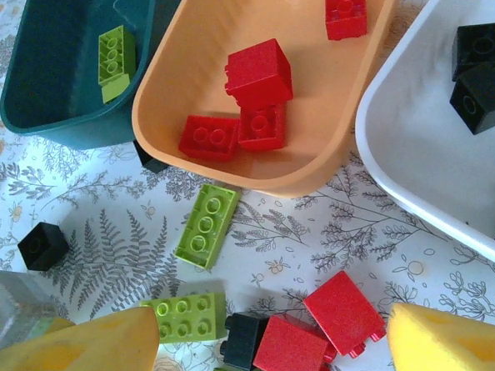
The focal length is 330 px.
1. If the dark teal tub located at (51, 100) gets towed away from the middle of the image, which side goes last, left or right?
Right.
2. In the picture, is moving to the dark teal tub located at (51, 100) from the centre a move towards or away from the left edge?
Towards.
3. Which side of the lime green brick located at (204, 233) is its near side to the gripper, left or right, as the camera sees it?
Right.
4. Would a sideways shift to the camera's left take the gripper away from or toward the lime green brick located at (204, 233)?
Toward.
